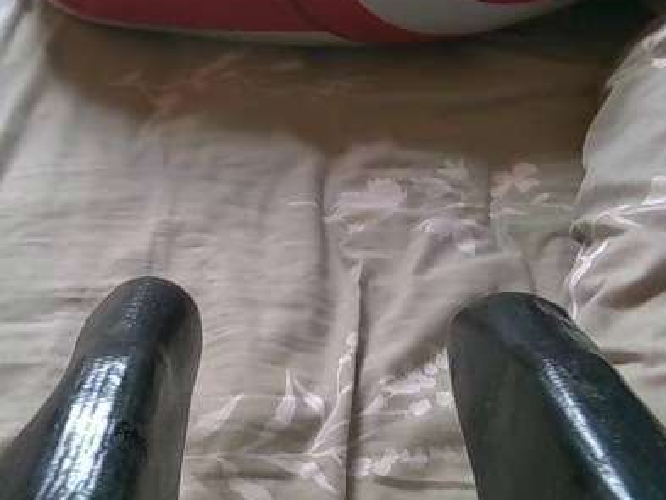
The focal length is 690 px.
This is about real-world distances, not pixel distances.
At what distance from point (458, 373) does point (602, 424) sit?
1.53 inches

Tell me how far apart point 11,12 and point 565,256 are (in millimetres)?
569

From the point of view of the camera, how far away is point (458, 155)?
580mm

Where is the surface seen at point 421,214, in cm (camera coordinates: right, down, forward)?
(6.7, -2.7, 53.3)

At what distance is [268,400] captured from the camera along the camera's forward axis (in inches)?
16.16

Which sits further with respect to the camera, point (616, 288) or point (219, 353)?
point (219, 353)

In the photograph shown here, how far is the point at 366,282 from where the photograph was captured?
484mm

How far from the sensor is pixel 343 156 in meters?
0.567

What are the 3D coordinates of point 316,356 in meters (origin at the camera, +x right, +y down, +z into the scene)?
(-0.011, 0.069, 0.436)

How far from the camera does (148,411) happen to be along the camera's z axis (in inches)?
2.61

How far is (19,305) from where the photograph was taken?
0.443 meters

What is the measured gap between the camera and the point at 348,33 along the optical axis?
0.612m

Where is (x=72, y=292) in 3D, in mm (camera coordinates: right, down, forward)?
(-180, 29, 455)

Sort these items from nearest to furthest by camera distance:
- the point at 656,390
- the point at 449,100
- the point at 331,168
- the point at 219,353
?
the point at 656,390, the point at 219,353, the point at 331,168, the point at 449,100

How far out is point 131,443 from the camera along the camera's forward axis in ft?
0.203

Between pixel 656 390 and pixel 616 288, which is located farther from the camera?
pixel 616 288

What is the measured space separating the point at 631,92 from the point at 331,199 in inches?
9.49

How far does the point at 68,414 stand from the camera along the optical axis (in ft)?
0.208

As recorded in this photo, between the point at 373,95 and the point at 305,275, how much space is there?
21.1 centimetres

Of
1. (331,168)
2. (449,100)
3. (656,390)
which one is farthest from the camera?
(449,100)

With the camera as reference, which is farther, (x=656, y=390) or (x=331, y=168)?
(x=331, y=168)

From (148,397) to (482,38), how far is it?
2.125ft

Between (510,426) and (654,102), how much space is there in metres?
0.489
